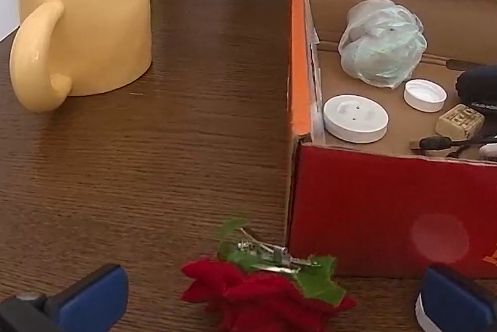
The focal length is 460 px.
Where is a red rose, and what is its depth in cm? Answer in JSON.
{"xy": [265, 311], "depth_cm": 13.8}
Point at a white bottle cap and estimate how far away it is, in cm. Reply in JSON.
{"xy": [423, 94], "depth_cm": 30.4}
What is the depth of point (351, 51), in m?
0.32
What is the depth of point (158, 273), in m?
0.19
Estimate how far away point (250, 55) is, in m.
0.35
